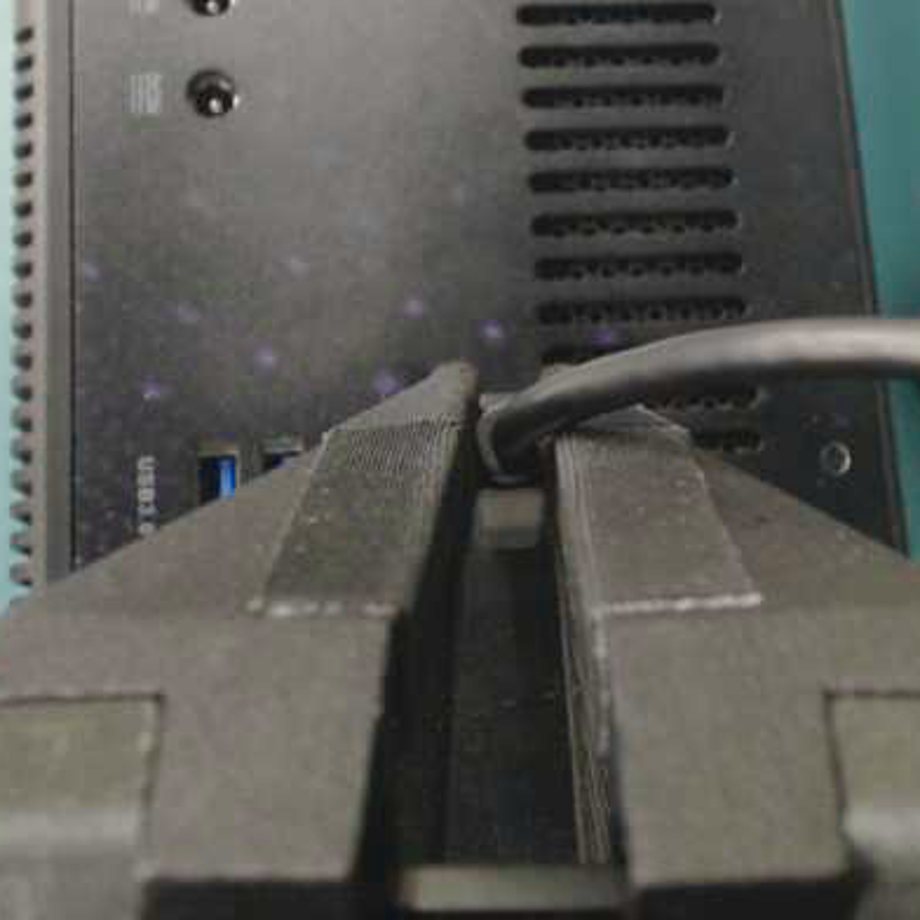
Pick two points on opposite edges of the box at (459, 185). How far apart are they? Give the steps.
True size ~ 12.0 cm
Opposite edges: (17, 185), (860, 185)
Size in the image = 860 - 17 = 843 px
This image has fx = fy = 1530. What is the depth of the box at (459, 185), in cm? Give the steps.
Depth = focal length * true size / size in the image = 1530 * 12.0 / 843 = 21.8 cm
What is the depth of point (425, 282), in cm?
21.2
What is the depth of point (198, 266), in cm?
20.8
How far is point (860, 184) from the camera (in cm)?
22.3
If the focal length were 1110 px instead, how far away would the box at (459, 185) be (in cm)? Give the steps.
Depth = focal length * true size / size in the image = 1110 * 12.0 / 843 = 15.8 cm
